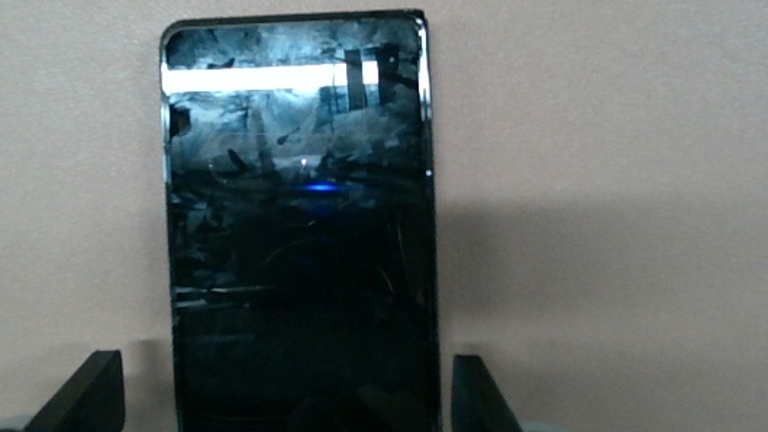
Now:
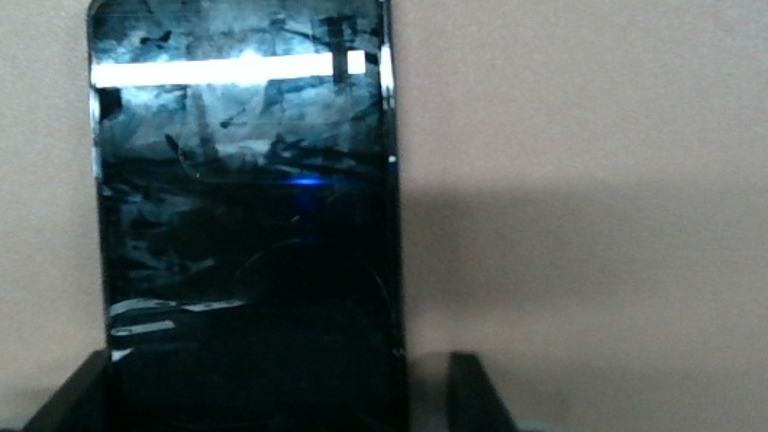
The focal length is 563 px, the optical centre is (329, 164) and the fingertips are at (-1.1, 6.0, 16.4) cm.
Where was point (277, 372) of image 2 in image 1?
[324, 363]
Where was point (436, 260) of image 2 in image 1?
[467, 264]
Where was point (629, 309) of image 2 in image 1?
[640, 310]
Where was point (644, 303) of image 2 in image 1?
[654, 305]
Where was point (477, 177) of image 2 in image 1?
[504, 189]
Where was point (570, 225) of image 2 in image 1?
[588, 233]
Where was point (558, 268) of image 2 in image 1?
[576, 273]
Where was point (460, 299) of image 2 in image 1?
[487, 300]
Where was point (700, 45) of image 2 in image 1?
[707, 71]
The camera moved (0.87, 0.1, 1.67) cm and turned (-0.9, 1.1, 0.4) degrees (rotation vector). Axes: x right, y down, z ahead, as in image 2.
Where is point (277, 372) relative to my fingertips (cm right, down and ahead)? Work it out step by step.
In image 1: (324, 363)
Lens distortion: small
Corrected for the turn = (324, 363) rotated by (0.9, -1.1, -0.4) degrees = (315, 353)
Disparity in x = 315 − 277 = 38 px
Pixels from centre = 315 − 329 = -14 px
Depth = (focal length × move right − pixels from centre × move ahead) ÷ disparity = (563 × 0.87 − (-14) × 1.67) ÷ 38 = (489.81 − (-23.38)) ÷ 38 = 513.19 ÷ 38 = 13.5 cm
Right of the camera = (x − centre x) × depth ÷ focal length = (277 − 329) × 13.5 ÷ 563 = -1.2 cm
Down from the camera = (y − centre y) × depth ÷ focal length = (372 − 164) × 13.5 ÷ 563 = 5.0 cm
From the fingertips = (right, down, depth) − fingertips = (-1.2, 5.0, 13.5) − (-1.1, 6.0, 16.4) = (-0.1, -1.0, -2.9) cm
Between the fingers? maybe
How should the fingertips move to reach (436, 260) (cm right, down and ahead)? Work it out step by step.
In image 1: (467, 264)
Lens distortion: small
Corrected for the turn = (467, 264) rotated by (0.9, -1.1, -0.4) degrees = (456, 254)
Disparity in x = 456 − 436 = 20 px
Pixels from centre = 456 − 329 = 127 px
Depth = (focal length × move right − pixels from centre × move ahead) ÷ disparity = (563 × 0.87 − 127 × 1.67) ÷ 20 = (489.81 − 212.09) ÷ 20 = 277.72 ÷ 20 = 13.9 cm
Right of the camera = (x − centre x) × depth ÷ focal length = (436 − 329) × 13.9 ÷ 563 = 2.6 cm
Down from the camera = (y − centre y) × depth ÷ focal length = (260 − 164) × 13.9 ÷ 563 = 2.4 cm
From the fingertips = (right, down, depth) − fingertips = (2.6, 2.4, 13.9) − (-1.1, 6.0, 16.4) = (3.7, -3.6, -2.5) cm
Between the fingers? no
